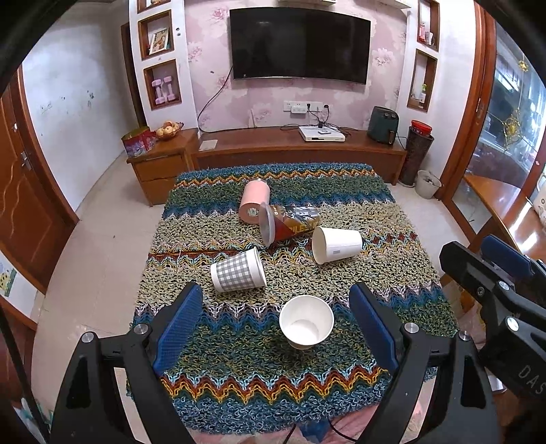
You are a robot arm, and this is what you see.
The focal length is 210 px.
The plain white cup at (336, 244) nearer to the lens than the pink cup at (254, 202)?
Answer: yes
Judge whether the rug at (239, 383) lies more than 20 inches away from the camera.
Answer: no
From this vantage point, how far off is the surface at (271, 324), in inches? A rough figure will do. Reply in plain English.
Answer: The depth of the surface at (271, 324) is 13 inches.
Taking the checked cup at (238, 275) as the reference, how far behind it is the surface at (404, 245) in depth, in inches? A rough figure will do. Reply in plain English.
Answer: Relative to the checked cup at (238, 275), the surface at (404, 245) is further back by 4 inches.
What's the camera's distance to the lidded printed cup at (288, 225), in inches? A rough figure will do. Reply in plain English.
Answer: The lidded printed cup at (288, 225) sits 16 inches from the camera.
Depth to the surface at (234, 94), please. In inches, please. A rough figure will do. Reply in plain English.
Answer: The camera is separated from the surface at (234, 94) by 55 inches.
